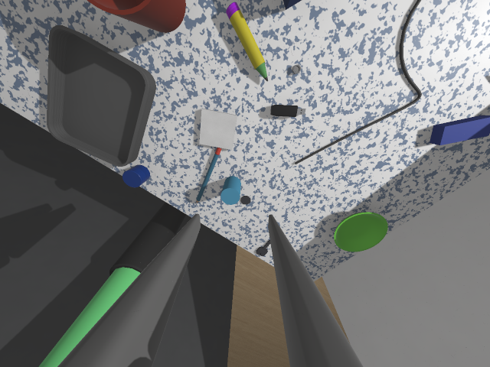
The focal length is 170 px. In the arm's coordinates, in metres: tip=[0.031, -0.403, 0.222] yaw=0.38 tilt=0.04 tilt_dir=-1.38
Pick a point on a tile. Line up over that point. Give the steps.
Tile: at (217, 128)
Going straight down, the gripper lands at: (240, 164)
Offset right in the image ~ -0.034 m
Offset up in the image ~ 0.059 m
Image right, in the arm's axes = (cos(yaw), sin(yaw)) = (cos(0.38), sin(0.38)) = (0.929, 0.371)
Image up, in the arm's axes = (-sin(yaw), cos(yaw)) = (-0.371, 0.929)
Move = offset right * image right + offset up * image up = -0.034 * (0.929, 0.371) + 0.059 * (-0.371, 0.929) = (-0.053, 0.042) m
Target = tip + move = (0.031, -0.403) + (-0.053, 0.042) = (-0.022, -0.361) m
Distance to move = sqrt((-0.053)**2 + 0.042**2) = 0.068 m
Lined up to begin with (within 0.02 m)? 0.068 >= 0.02, so no
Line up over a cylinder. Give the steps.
Cylinder: at (231, 190)
Going straight down, the gripper lands at: (240, 164)
Offset right in the image ~ -0.013 m
Offset up in the image ~ -0.026 m
Image right, in the arm's axes = (cos(yaw), sin(yaw)) = (cos(0.38), sin(0.38)) = (0.929, 0.371)
Image up, in the arm's axes = (-sin(yaw), cos(yaw)) = (-0.371, 0.929)
Move = offset right * image right + offset up * image up = -0.013 * (0.929, 0.371) + (-0.026) * (-0.371, 0.929) = (-0.002, -0.029) m
Target = tip + move = (0.031, -0.403) + (-0.002, -0.029) = (0.029, -0.432) m
Distance to move = sqrt((-0.002)**2 + (-0.029)**2) = 0.029 m
Lined up to begin with (within 0.02 m)? 0.029 >= 0.02, so no
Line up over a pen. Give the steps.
Pen: at (208, 173)
Going straight down, the gripper lands at: (240, 164)
Offset right in the image ~ -0.054 m
Offset up in the image ~ -0.015 m
Image right, in the arm's axes = (cos(yaw), sin(yaw)) = (cos(0.38), sin(0.38)) = (0.929, 0.371)
Image up, in the arm's axes = (-sin(yaw), cos(yaw)) = (-0.371, 0.929)
Move = offset right * image right + offset up * image up = -0.054 * (0.929, 0.371) + (-0.015) * (-0.371, 0.929) = (-0.045, -0.034) m
Target = tip + move = (0.031, -0.403) + (-0.045, -0.034) = (-0.014, -0.437) m
Distance to move = sqrt((-0.045)**2 + (-0.034)**2) = 0.056 m
Lined up to begin with (within 0.02 m)? 0.056 >= 0.02, so no
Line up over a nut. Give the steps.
Nut: at (293, 69)
Going straight down, the gripper lands at: (240, 164)
Offset right in the image ~ 0.070 m
Offset up in the image ~ 0.134 m
Image right, in the arm's axes = (cos(yaw), sin(yaw)) = (cos(0.38), sin(0.38)) = (0.929, 0.371)
Image up, in the arm's axes = (-sin(yaw), cos(yaw)) = (-0.371, 0.929)
Move = offset right * image right + offset up * image up = 0.070 * (0.929, 0.371) + 0.134 * (-0.371, 0.929) = (0.015, 0.150) m
Target = tip + move = (0.031, -0.403) + (0.015, 0.150) = (0.046, -0.253) m
Distance to move = sqrt(0.015**2 + 0.150**2) = 0.151 m
Lined up to begin with (within 0.02 m)? 0.151 >= 0.02, so no
